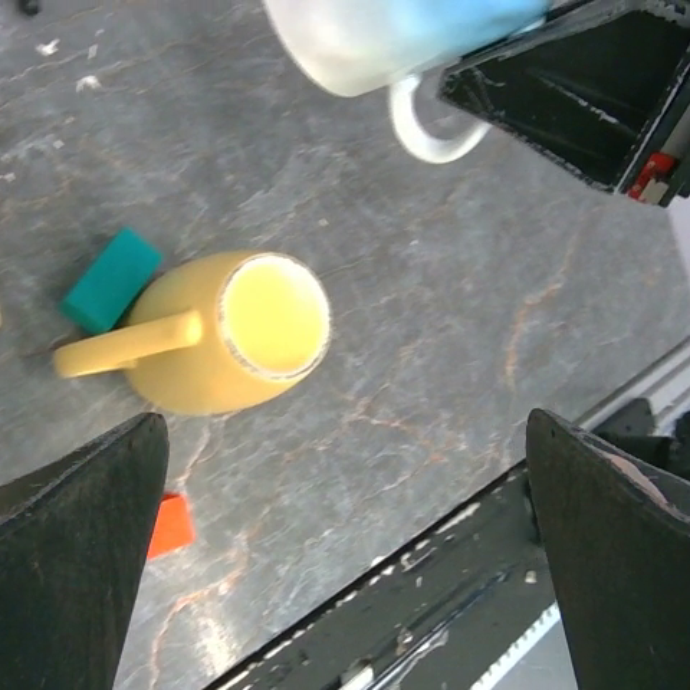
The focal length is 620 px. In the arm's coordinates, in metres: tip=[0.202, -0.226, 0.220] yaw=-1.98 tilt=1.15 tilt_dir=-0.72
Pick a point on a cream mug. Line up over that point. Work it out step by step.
Cream mug: at (222, 341)
Where the gripper would land: (113, 440)
Error right in the image ≈ 0.016 m
Error up in the image ≈ 0.039 m
Image right, in the arm's axes = (cos(yaw), sin(yaw)) = (cos(-1.98), sin(-1.98)) = (-0.398, -0.917)
Image up, in the arm's axes = (-sin(yaw), cos(yaw)) = (0.917, -0.398)
Move = error right × image right + error up × image up = 0.016 × (-0.398, -0.917) + 0.039 × (0.917, -0.398) = (0.029, -0.030) m
Target = tip + move = (0.202, -0.226) + (0.029, -0.030) = (0.231, -0.256) m
Length of the move = √(0.029² + (-0.030)²) = 0.042 m
Lined up to begin with (within 0.02 m)? 0.042 ≥ 0.02, so no
